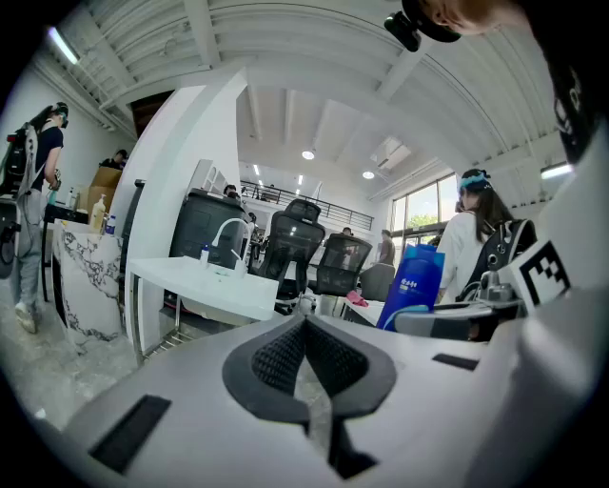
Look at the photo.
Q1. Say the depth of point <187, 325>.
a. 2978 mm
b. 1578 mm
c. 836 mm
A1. c

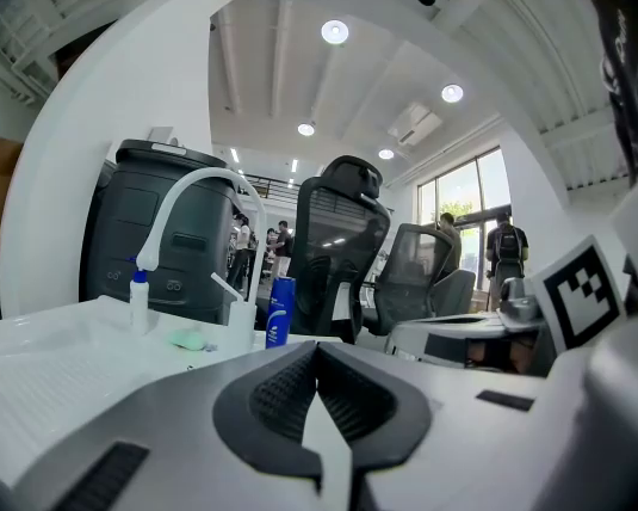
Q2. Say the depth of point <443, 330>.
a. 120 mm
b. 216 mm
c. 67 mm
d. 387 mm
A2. a

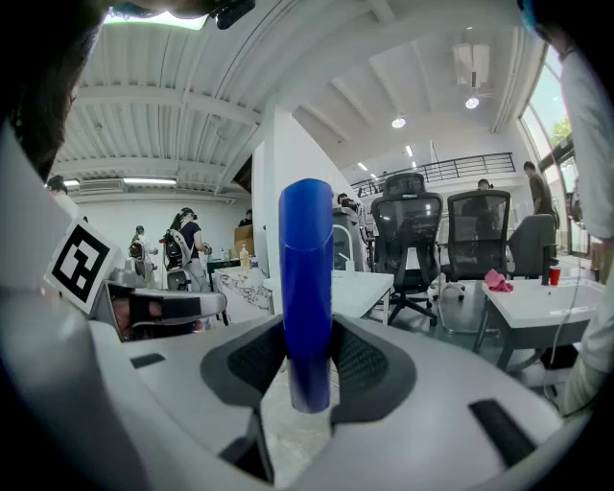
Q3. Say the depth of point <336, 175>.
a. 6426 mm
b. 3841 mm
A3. b

